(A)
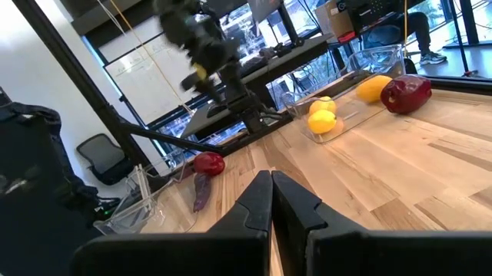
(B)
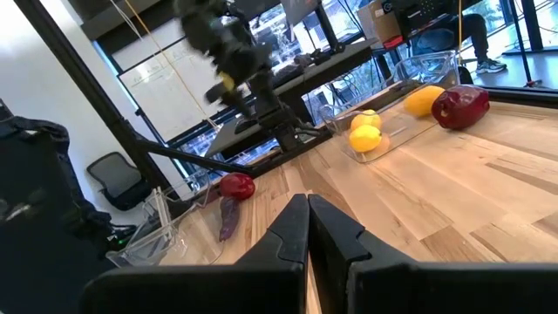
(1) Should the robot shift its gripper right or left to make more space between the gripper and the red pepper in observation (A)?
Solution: left
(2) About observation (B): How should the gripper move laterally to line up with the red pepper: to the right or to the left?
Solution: right
